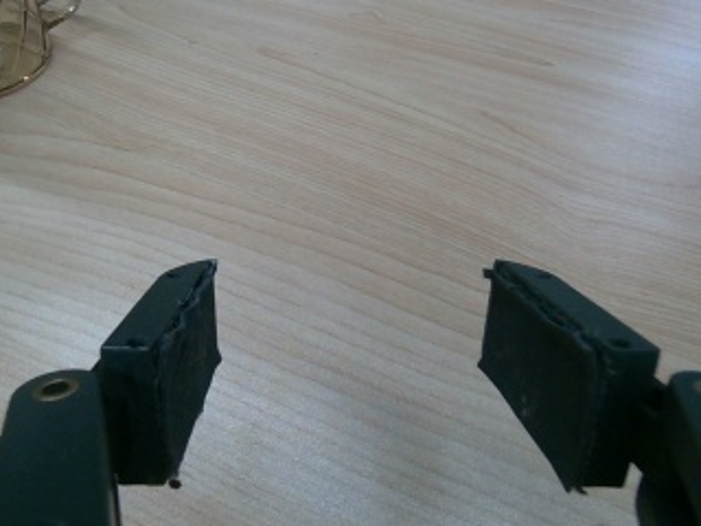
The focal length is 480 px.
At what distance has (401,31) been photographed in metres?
0.26

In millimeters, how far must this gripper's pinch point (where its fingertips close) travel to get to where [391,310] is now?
52

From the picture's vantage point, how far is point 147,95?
0.21 meters

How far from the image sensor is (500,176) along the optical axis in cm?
20.4

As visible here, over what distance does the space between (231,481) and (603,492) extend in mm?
98

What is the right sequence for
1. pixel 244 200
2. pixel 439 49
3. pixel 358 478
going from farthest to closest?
pixel 439 49 > pixel 244 200 > pixel 358 478

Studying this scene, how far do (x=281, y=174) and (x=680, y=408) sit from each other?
0.513 ft

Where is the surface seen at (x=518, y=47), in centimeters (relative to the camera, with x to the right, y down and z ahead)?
(9.0, -11.7, 26.5)

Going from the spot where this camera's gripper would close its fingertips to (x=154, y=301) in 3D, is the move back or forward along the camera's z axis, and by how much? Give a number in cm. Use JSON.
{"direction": "back", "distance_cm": 3.3}

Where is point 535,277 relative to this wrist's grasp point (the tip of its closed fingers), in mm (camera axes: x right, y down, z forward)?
(36, -4, -18)

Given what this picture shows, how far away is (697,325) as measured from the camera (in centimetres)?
17.0

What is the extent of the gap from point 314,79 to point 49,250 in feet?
0.47

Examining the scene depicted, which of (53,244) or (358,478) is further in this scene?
(53,244)

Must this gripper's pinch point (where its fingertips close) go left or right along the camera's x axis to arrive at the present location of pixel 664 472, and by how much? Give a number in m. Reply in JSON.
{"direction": "right", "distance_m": 0.043}

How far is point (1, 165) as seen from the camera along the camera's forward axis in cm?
18.2

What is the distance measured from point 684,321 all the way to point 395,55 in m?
0.17

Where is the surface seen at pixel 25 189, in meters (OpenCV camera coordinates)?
(-0.128, -0.029, 0.176)

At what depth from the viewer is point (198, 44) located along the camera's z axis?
242 mm

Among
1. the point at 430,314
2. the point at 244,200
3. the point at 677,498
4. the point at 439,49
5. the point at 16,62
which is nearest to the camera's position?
the point at 677,498

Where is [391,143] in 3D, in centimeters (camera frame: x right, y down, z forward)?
(1.7, -5.2, 21.0)

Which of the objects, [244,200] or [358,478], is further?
[244,200]

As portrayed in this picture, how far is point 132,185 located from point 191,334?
0.412ft

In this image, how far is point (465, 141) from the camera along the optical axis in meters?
0.21

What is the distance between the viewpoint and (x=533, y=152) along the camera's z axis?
215mm

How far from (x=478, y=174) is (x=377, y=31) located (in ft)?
0.37

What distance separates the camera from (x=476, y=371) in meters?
0.15

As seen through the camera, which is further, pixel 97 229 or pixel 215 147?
pixel 215 147
